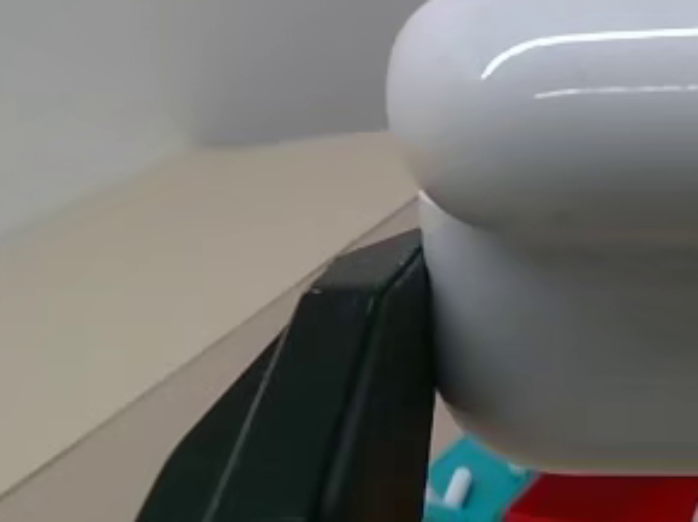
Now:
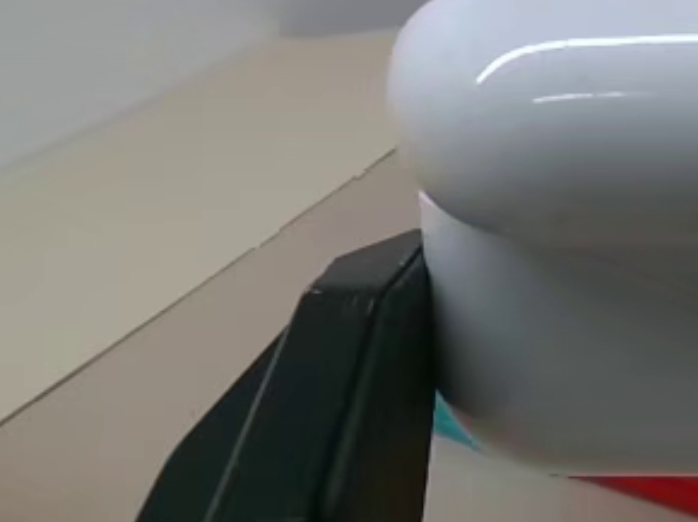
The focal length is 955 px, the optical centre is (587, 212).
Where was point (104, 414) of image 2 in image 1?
out of view
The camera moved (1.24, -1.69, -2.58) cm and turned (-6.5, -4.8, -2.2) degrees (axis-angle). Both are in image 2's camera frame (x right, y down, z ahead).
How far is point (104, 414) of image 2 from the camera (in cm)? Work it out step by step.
Same point in image 1: out of view, so can't triangulate
Depth: about 33.4 cm
